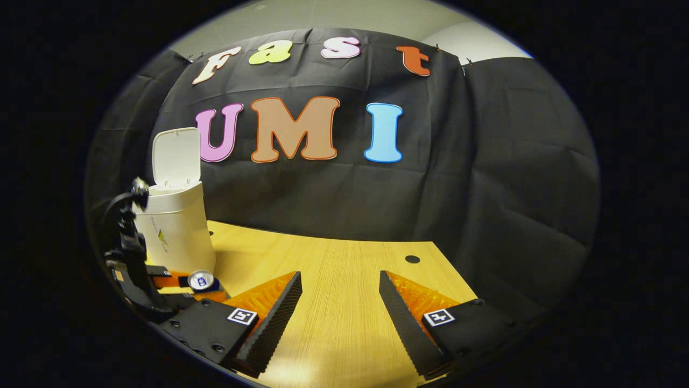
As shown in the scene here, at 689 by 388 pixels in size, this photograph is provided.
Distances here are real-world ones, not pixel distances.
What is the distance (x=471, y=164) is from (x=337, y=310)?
845 mm

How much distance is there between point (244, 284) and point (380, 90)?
88.4cm

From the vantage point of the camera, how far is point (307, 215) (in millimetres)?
715

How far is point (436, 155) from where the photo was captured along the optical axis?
62.6cm

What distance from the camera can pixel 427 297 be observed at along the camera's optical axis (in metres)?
0.091

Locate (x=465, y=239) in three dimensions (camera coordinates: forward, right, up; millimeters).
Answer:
(711, 626, -160)

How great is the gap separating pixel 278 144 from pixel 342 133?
0.831ft

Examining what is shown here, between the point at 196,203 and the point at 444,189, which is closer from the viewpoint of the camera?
the point at 196,203

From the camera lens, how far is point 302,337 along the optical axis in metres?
0.242

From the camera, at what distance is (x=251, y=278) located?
390 millimetres

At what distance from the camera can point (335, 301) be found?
35.3cm

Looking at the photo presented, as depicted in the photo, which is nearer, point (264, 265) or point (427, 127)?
point (264, 265)

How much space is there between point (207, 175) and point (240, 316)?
85.7cm

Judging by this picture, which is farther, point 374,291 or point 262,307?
point 374,291

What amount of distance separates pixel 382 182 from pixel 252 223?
0.594 metres

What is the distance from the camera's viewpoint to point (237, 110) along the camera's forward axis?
55.1 centimetres

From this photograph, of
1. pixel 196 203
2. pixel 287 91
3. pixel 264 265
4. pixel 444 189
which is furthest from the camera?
pixel 444 189

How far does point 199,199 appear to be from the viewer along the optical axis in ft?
1.117

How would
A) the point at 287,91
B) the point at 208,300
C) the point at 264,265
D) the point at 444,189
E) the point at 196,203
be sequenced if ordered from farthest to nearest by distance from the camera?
the point at 444,189 → the point at 287,91 → the point at 264,265 → the point at 196,203 → the point at 208,300

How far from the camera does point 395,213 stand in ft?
2.334

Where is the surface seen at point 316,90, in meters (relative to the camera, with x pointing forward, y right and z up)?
(0.546, -0.092, 0.543)

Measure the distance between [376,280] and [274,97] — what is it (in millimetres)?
827

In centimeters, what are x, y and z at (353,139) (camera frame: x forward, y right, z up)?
(61.5, 5.4, 30.5)
